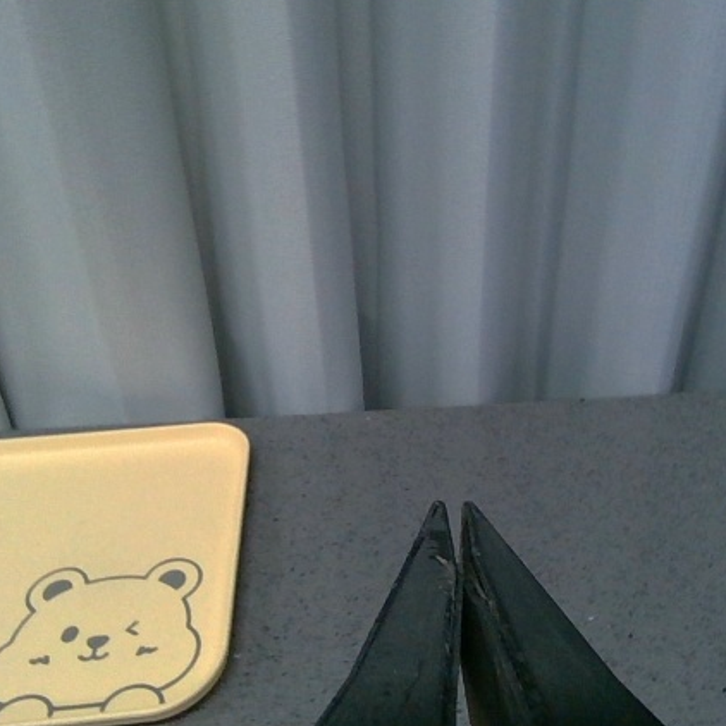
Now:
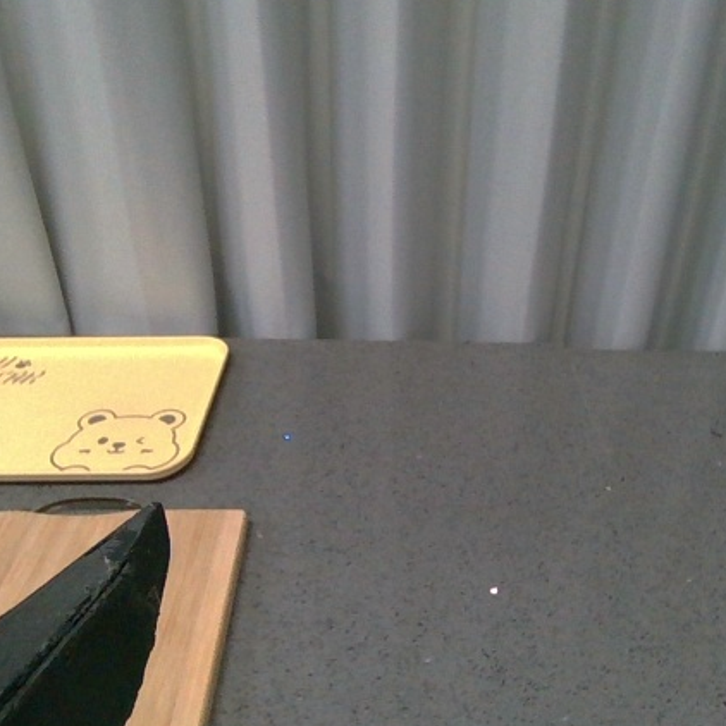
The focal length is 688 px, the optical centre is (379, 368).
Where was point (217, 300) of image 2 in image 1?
[221, 365]
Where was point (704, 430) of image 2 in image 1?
out of view
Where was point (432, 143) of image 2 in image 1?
[533, 122]
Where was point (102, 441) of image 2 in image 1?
[68, 635]
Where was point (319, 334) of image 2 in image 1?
[367, 402]
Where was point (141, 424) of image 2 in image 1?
[132, 592]
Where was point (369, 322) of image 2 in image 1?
[439, 381]
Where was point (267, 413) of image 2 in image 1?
[327, 550]
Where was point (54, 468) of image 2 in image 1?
out of view
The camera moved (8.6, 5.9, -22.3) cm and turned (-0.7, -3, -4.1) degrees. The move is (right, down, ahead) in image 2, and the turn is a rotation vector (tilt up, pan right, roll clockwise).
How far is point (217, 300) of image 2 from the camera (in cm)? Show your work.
In image 1: (221, 365)
Lens distortion: small
With the camera's turn undone = (221, 365) rotated by (0.7, 3, 4.1) degrees = (259, 347)
Shift in y = 347 - 300 = 47 px
Pixels from centre = 347 - 368 = -21 px
Depth = (focal length * move down - pixels from centre * move ahead) / shift = (688 * 5.9 - (-21) * (-22.3)) / 47 = (4059.2 - 468.3) / 47 = 3590.9 / 47 = 76.4 cm
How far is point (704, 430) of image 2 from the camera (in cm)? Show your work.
In image 1: out of view, so can't triangulate
Depth: about 59.9 cm
